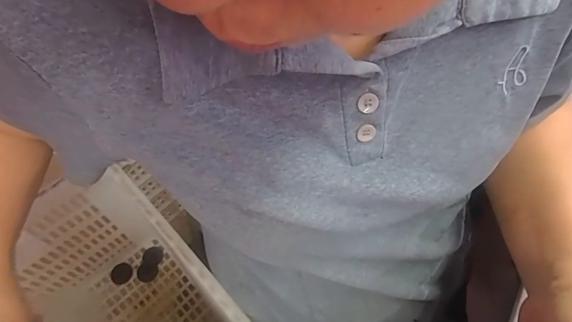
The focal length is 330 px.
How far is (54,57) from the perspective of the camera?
168 mm

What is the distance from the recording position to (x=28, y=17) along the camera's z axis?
152 mm

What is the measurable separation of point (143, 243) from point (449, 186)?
670 millimetres

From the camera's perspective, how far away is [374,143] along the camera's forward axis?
226 millimetres

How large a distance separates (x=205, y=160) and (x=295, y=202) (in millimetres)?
63

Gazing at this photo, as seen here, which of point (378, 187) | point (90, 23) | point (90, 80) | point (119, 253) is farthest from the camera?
point (119, 253)

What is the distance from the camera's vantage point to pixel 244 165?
203mm

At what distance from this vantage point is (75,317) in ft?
2.122

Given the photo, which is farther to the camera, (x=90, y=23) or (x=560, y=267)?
(x=560, y=267)

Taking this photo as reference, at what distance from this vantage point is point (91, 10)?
15.1cm

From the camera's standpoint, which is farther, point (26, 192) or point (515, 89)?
point (26, 192)

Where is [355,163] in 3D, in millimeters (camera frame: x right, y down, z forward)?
(49, 2, 231)

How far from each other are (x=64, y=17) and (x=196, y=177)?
0.341 feet

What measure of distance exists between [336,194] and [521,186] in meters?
0.197

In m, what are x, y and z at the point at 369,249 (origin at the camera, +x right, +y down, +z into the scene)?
(0.074, 0.079, 0.291)

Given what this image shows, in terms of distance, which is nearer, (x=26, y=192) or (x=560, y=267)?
(x=560, y=267)

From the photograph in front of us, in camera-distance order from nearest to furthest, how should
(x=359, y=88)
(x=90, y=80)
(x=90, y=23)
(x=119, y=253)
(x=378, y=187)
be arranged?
(x=90, y=23)
(x=90, y=80)
(x=359, y=88)
(x=378, y=187)
(x=119, y=253)

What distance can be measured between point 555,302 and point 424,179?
0.114 meters

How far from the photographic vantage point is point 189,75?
0.166 metres

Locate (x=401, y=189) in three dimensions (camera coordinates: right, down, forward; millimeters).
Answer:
(81, 20, 229)

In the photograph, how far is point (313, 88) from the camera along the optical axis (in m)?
0.201

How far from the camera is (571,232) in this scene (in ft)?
0.826

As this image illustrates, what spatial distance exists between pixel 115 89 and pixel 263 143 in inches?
3.43
